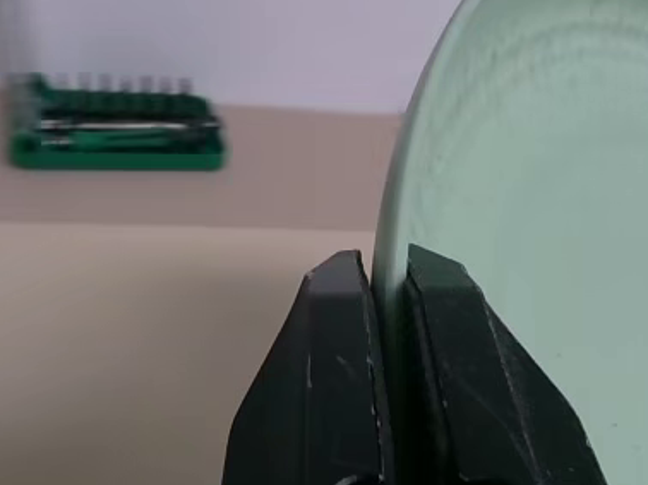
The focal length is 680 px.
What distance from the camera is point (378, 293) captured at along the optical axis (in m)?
0.085

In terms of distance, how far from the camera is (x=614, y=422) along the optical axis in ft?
0.425

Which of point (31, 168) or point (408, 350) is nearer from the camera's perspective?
point (408, 350)

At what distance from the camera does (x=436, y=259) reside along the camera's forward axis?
8.6 centimetres

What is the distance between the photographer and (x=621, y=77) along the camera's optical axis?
15.7 centimetres

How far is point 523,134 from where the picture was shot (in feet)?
0.453

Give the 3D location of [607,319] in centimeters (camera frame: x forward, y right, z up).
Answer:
(13.6, 5.7, -1.5)

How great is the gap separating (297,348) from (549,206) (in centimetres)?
8.4

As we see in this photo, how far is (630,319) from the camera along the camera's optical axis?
13.9 cm

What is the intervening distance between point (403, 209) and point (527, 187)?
57 millimetres

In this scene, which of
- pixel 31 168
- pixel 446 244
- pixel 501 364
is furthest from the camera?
pixel 31 168

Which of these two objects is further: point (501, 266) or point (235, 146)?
point (235, 146)

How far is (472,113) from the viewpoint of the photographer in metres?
0.130

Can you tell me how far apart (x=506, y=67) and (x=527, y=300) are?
47 millimetres

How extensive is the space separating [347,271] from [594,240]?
0.259 feet

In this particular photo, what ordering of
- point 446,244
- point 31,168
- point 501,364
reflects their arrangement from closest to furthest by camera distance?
point 501,364 → point 446,244 → point 31,168

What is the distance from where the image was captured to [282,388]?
0.225 ft

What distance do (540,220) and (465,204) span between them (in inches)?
0.78

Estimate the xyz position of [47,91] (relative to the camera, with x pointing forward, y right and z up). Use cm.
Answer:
(51.4, -21.3, 11.7)

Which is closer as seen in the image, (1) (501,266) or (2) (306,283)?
(2) (306,283)

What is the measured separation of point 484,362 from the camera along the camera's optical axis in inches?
2.76

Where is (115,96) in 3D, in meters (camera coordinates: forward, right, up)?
(0.530, -0.165, 0.116)
